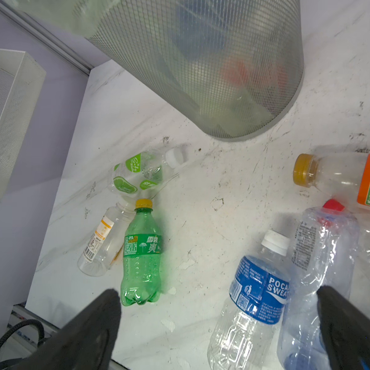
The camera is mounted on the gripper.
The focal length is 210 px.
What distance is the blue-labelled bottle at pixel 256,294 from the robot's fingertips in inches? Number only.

6.1

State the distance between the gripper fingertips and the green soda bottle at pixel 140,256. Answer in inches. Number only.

10.7

